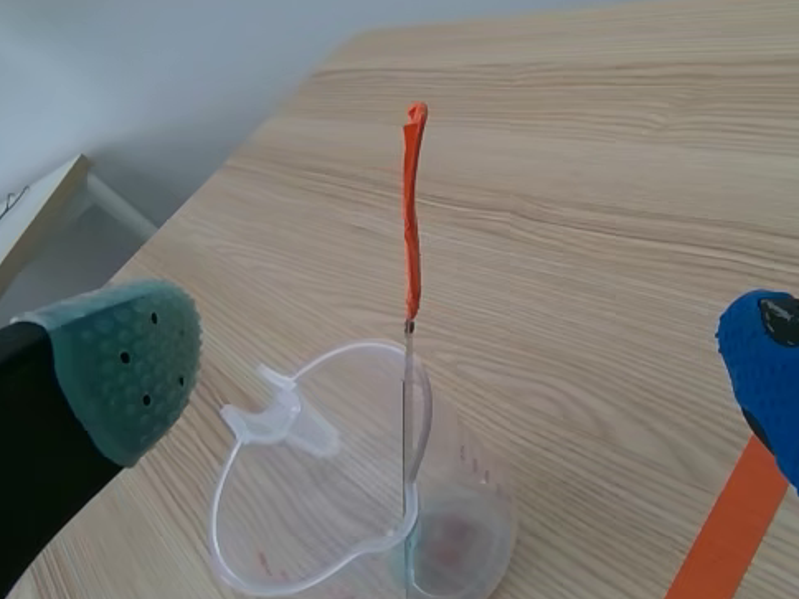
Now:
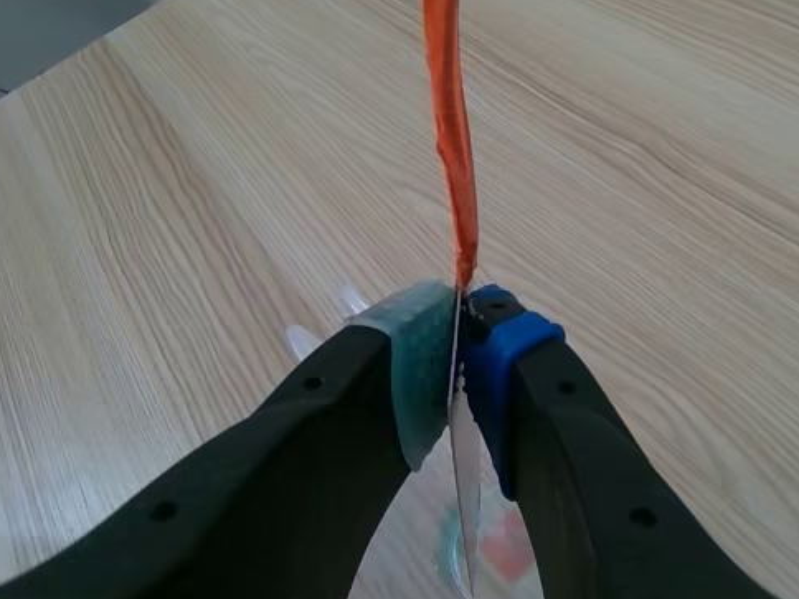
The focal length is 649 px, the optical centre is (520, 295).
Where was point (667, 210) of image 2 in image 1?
[534, 250]
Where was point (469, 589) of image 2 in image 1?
[422, 587]
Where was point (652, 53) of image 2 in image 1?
[508, 142]
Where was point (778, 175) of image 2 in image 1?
[611, 194]
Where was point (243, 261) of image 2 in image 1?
[228, 405]
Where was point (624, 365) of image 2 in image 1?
[517, 374]
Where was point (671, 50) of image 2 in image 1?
[521, 135]
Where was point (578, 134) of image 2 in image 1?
[462, 220]
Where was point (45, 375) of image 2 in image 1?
[86, 547]
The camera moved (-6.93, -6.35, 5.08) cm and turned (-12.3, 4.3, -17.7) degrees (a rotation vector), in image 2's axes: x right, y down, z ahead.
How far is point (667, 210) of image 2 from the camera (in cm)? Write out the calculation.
Same point in image 1: (534, 250)
Lens distortion: small
Without the rotation = (534, 250) rotated by (12.3, -4.3, 17.7) degrees = (521, 107)
Disparity in x = 521 - 667 = -146 px
Pixels from centre = 521 - 520 = 1 px
Depth = (focal length · move right - pixels from centre · move ahead) / disparity = (649 · (-6.93) - 1 · 5.08) / (-146) = (-4497.57 - 5.08) / (-146) = -4502.65 / (-146) = 30.8 cm
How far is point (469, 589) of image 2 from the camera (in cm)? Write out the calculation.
Same point in image 1: (422, 587)
Lens distortion: small
Without the rotation = (422, 587) rotated by (12.3, -4.3, 17.7) degrees = (320, 390)
Disparity in y = 390 - 589 = -199 px
Pixels from centre = 390 - 295 = 95 px
Depth = (focal length · move down - pixels from centre · move ahead) / disparity = (649 · (-6.35) - 95 · 5.08) / (-199) = (-4121.15 - 482.6) / (-199) = -4603.75 / (-199) = 23.1 cm
